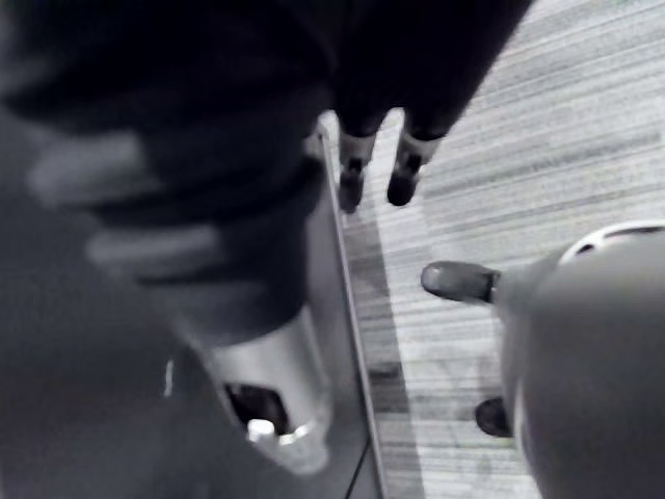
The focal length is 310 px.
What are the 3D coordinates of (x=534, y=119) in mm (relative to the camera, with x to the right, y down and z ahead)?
(342, -229, 506)

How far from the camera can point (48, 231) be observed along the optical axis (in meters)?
0.10

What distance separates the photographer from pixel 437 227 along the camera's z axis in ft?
1.84

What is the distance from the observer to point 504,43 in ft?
0.26

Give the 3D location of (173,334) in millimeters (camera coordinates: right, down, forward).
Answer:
(-68, 33, 140)

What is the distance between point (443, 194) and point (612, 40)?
1.097 feet

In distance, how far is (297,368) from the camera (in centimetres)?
7.2

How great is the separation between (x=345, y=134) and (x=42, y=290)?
12.2cm

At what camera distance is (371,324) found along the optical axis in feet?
2.01

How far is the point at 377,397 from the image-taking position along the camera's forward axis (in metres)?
0.61

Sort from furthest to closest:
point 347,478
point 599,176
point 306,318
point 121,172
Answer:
point 599,176 → point 347,478 → point 306,318 → point 121,172

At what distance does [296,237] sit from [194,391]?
0.12 meters

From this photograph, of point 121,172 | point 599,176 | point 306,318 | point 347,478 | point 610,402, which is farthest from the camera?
point 599,176

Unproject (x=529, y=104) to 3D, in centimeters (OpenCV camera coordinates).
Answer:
(33.6, -25.4, 50.9)

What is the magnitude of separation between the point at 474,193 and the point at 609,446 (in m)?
0.48

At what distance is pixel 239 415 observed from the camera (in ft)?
0.22

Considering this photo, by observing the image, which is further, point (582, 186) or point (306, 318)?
point (582, 186)

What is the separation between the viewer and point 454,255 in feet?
1.81

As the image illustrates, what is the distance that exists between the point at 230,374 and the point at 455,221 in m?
0.55

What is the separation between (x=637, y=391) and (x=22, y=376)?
0.680ft

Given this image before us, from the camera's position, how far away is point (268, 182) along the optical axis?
0.173ft

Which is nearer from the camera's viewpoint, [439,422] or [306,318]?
[306,318]

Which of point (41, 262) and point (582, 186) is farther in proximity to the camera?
point (582, 186)
